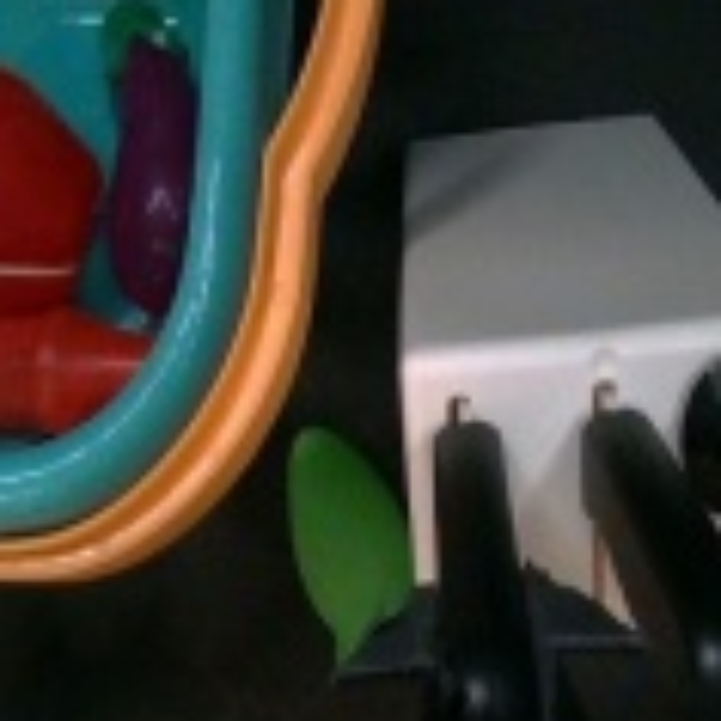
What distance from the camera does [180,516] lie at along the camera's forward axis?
0.177m

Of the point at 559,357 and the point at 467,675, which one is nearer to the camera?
the point at 467,675

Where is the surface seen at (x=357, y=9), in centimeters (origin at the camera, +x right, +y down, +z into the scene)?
(0.0, -4.9, 18.7)

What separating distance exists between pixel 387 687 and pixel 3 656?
233mm

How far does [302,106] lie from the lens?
184 mm

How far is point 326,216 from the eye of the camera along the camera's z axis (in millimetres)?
317

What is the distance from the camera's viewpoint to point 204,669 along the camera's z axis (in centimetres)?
29.5

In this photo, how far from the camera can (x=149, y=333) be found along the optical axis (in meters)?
0.289

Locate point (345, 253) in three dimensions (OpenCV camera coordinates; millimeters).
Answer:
(-4, -25, 313)

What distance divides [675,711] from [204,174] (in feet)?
0.380

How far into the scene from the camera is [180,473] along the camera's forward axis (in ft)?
0.574

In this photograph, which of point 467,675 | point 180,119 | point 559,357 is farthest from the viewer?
point 180,119

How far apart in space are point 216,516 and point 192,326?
0.136 metres

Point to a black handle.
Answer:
(473, 565)

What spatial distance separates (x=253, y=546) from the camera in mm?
300

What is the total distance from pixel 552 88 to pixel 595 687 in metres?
0.235

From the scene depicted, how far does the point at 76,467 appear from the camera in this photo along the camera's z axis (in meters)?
0.172

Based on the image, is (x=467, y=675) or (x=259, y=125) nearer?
(x=467, y=675)
